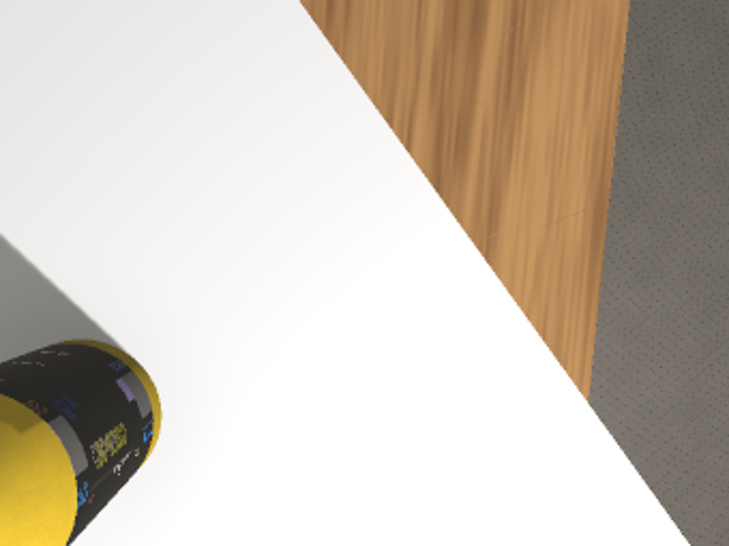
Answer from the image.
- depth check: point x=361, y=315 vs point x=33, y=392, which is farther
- Probably point x=361, y=315.
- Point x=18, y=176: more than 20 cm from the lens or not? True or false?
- True
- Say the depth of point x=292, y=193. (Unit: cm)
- About 36.9 cm.
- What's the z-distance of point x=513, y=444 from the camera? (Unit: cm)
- About 37.5 cm.
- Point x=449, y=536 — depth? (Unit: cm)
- 37.7 cm, roughly.
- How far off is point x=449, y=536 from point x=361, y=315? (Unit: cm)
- About 11.0 cm.
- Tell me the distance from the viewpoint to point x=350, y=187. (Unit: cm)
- Point x=350, y=187 sits about 36.9 cm away.
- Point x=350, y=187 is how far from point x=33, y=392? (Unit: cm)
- approx 15.9 cm
